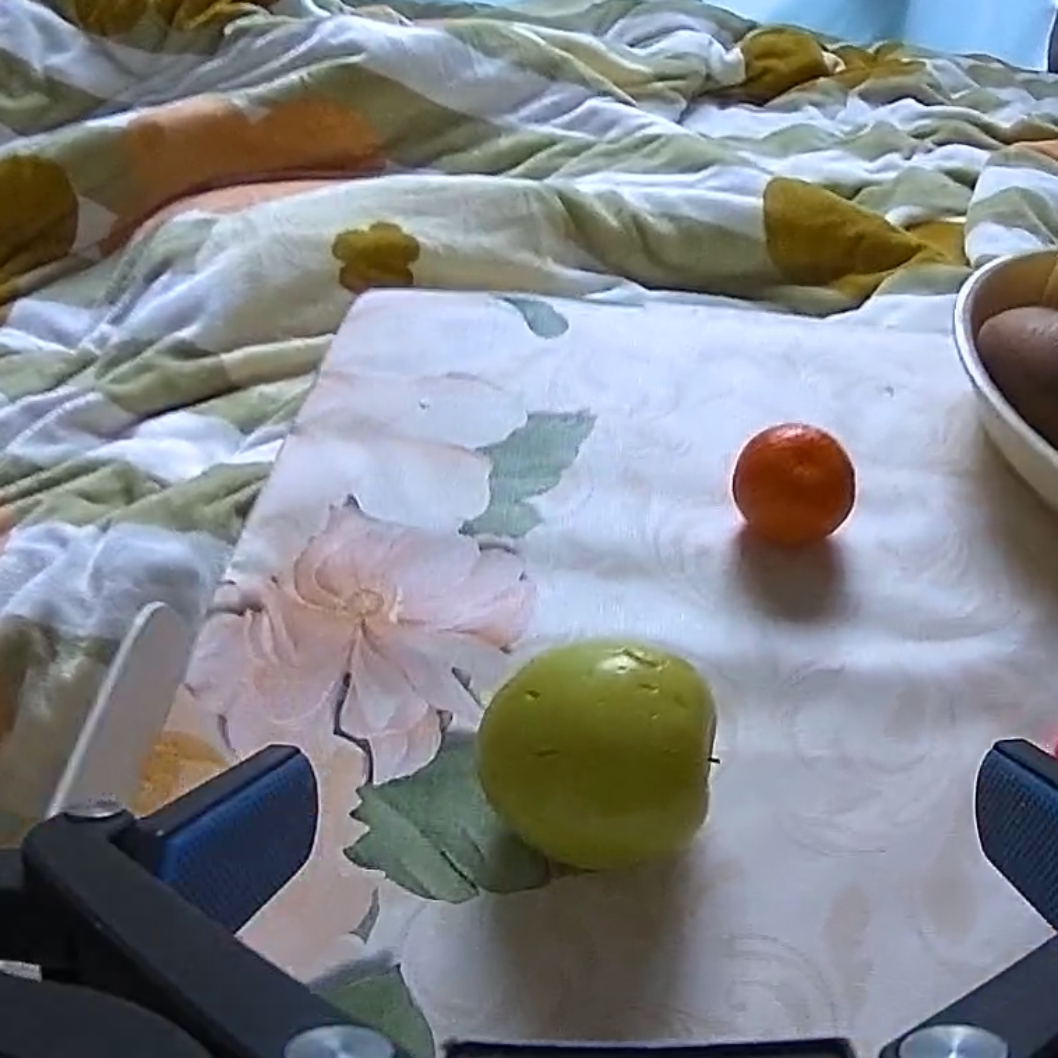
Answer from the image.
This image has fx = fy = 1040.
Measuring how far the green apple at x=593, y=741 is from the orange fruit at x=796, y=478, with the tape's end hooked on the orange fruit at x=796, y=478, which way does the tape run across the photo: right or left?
left

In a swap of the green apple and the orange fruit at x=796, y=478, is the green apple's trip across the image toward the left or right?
right

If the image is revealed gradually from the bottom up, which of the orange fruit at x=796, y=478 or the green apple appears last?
the orange fruit

